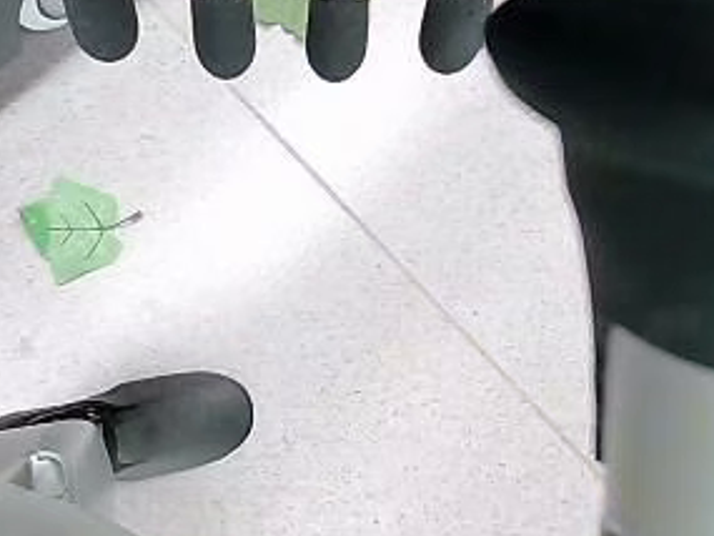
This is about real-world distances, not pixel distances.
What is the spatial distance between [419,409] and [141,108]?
0.327 metres

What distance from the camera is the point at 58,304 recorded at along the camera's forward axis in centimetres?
57.4

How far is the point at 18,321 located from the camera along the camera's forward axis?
0.564m

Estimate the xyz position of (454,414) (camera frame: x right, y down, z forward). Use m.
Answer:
(0.078, 0.119, 0.630)

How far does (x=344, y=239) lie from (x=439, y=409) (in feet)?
0.518

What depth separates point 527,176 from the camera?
2.280 ft

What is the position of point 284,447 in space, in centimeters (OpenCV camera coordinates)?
(-5.6, 13.8, 59.2)

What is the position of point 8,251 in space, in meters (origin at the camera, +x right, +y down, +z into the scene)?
(-0.260, -0.012, 0.574)

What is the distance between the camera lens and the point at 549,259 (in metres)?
0.683

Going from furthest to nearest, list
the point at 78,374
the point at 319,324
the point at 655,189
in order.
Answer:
the point at 319,324 > the point at 78,374 > the point at 655,189

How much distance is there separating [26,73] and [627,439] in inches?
24.72

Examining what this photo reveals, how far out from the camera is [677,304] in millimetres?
64

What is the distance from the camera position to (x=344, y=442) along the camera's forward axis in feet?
1.980

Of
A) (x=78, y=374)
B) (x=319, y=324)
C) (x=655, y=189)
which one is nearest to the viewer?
(x=655, y=189)

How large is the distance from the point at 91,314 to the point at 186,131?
0.543 ft

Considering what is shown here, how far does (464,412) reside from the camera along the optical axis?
63.3 centimetres

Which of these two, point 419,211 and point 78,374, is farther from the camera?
point 419,211

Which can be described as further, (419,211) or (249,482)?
(419,211)

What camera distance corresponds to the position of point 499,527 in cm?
62.0

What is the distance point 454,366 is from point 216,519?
22.3cm

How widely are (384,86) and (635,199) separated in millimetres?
636

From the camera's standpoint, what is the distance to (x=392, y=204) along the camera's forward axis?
2.160 feet
